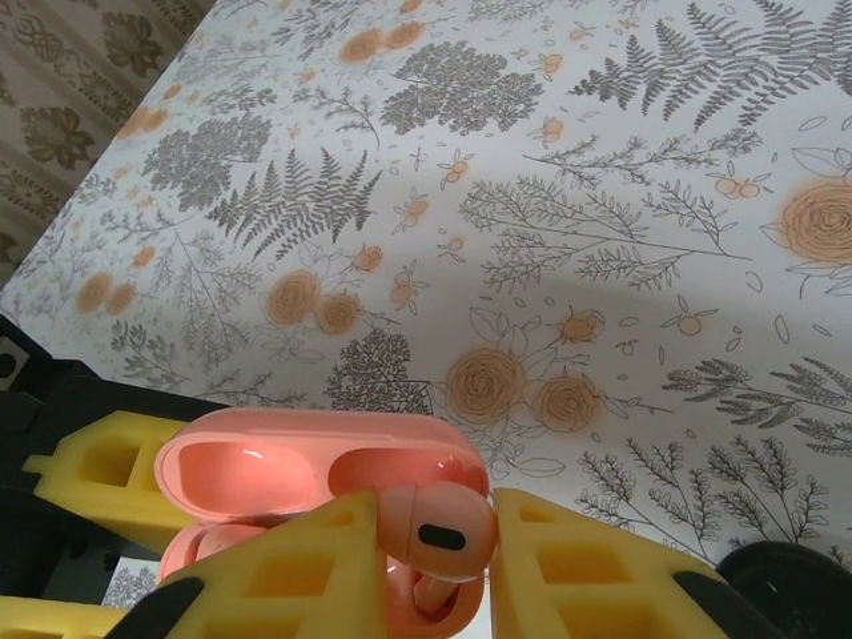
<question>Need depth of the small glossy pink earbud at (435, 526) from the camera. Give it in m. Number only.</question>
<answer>0.082</answer>
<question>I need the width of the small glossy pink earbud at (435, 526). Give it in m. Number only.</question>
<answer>0.017</answer>
